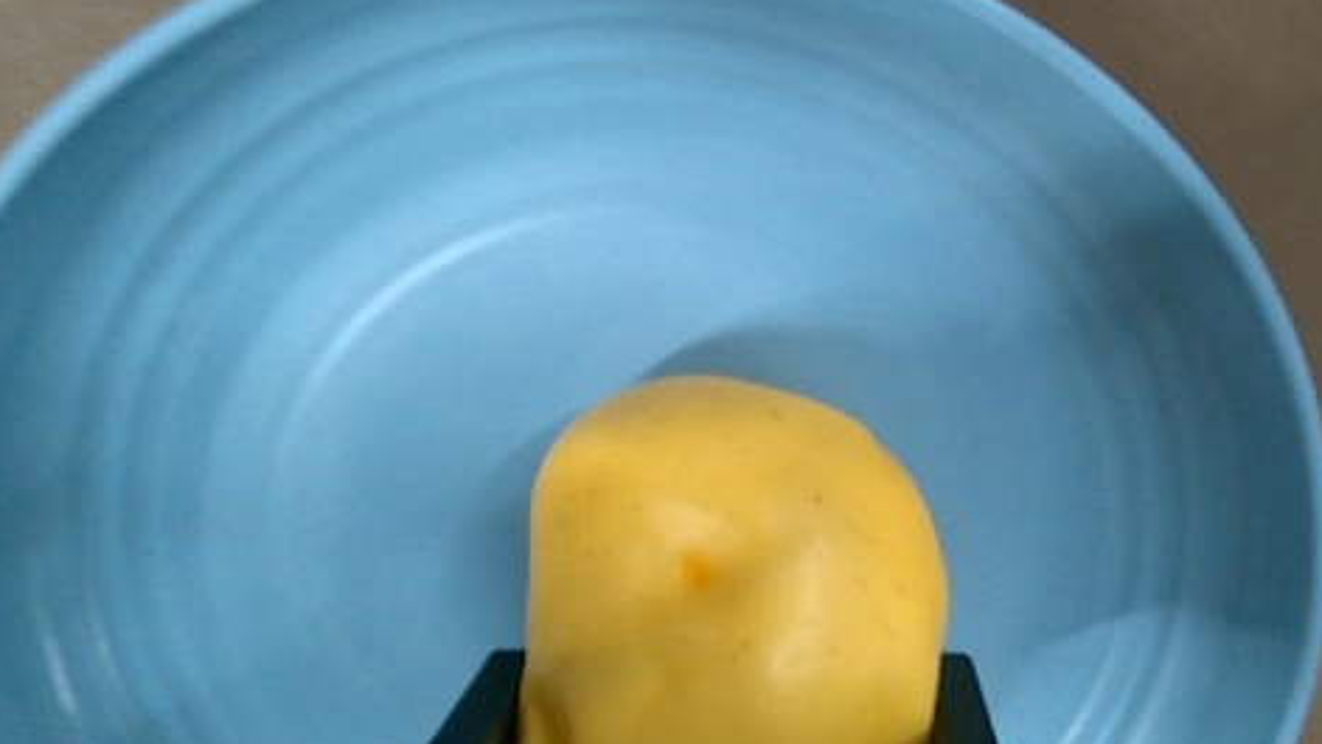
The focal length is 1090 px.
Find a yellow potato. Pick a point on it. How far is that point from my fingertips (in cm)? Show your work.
Where the fingertips would meet: at (735, 708), depth ≈ 16.4 cm
Yellow potato: at (739, 588), depth ≈ 12.7 cm
Ahead = object depth - fingertip depth = 12.7 - 16.4 = -3.7 cm
Right of the fingertips ≈ 0.3 cm
Down from the fingertips ≈ -2.7 cm
Straight-line distance = √(ahead² + right² + down²) = √((-3.7)² + 0.3² + (-2.7)²) = 4.6 cm
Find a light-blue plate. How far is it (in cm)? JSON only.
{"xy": [259, 329], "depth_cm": 15.6}
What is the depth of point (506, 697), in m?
0.143
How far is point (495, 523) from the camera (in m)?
0.167
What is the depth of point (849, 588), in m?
0.131
